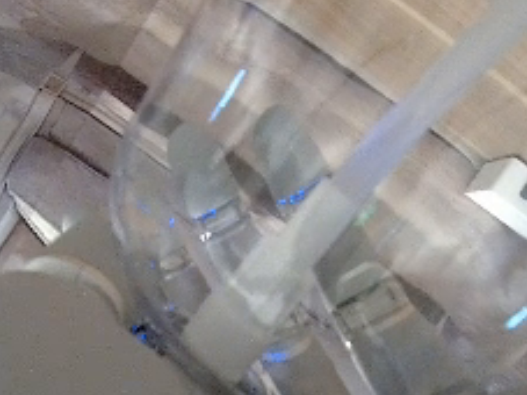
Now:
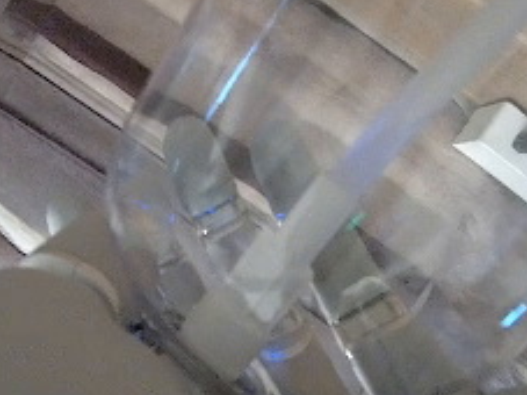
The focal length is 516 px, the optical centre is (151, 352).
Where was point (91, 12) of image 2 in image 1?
[151, 72]
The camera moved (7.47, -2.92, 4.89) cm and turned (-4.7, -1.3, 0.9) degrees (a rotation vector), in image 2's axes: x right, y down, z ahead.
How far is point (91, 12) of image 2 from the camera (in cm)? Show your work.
Same point in image 1: (151, 72)
Lens distortion: small, but non-square pixels can throw off triangulation
Depth by eye ≈ 57.7 cm
